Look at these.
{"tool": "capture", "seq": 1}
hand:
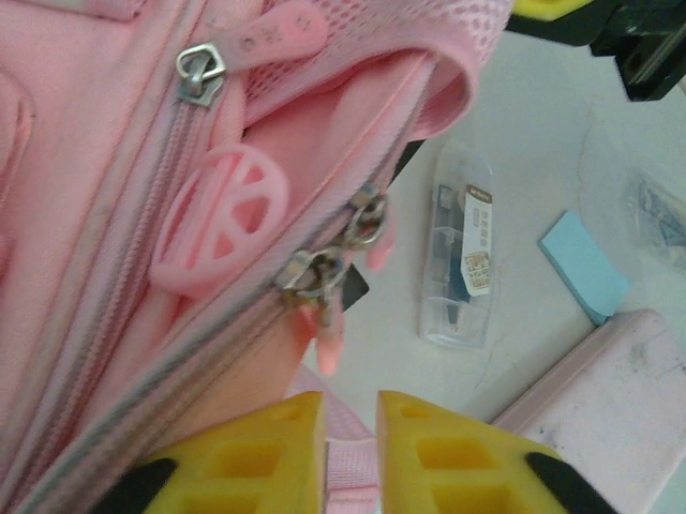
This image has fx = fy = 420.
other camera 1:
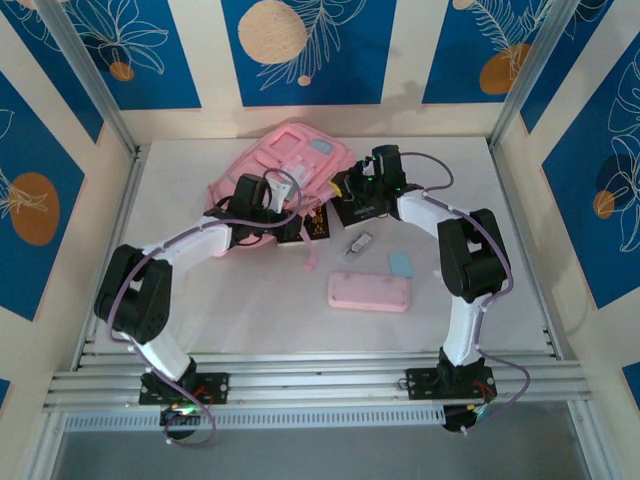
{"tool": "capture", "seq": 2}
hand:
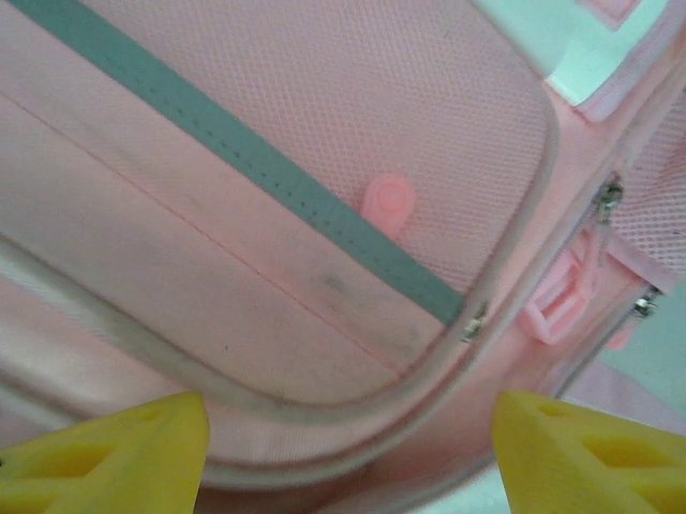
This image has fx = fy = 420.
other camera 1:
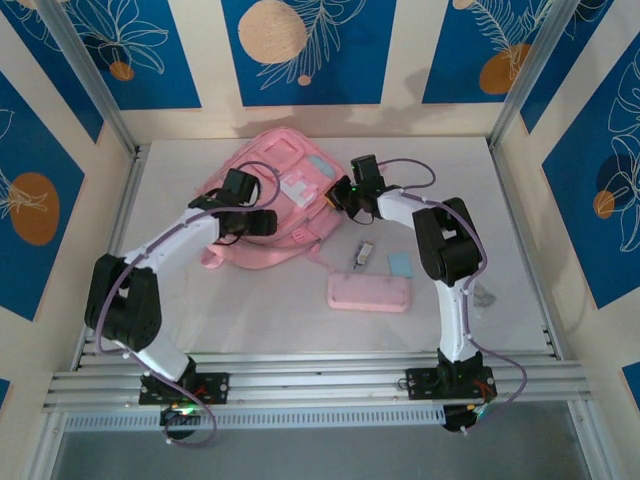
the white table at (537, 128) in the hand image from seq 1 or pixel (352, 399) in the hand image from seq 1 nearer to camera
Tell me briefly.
Pixel (352, 399) in the hand image from seq 1 is closer to the camera.

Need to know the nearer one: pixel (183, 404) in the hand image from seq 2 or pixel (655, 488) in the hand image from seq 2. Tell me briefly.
Pixel (655, 488) in the hand image from seq 2 is closer to the camera.

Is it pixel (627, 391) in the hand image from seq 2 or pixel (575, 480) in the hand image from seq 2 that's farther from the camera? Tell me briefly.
Pixel (627, 391) in the hand image from seq 2 is farther.

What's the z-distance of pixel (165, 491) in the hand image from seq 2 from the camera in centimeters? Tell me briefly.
Pixel (165, 491) in the hand image from seq 2 sits about 7.5 cm away.

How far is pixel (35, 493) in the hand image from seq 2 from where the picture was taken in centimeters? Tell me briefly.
Maybe 5.9 cm.

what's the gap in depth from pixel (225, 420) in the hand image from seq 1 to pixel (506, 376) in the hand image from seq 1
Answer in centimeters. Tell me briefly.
About 17.9 cm.

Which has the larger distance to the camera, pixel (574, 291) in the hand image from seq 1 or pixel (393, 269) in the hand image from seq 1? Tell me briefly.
The farther one is pixel (574, 291) in the hand image from seq 1.

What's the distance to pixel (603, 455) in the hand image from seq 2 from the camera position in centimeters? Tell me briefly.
Its depth is about 7.2 cm.

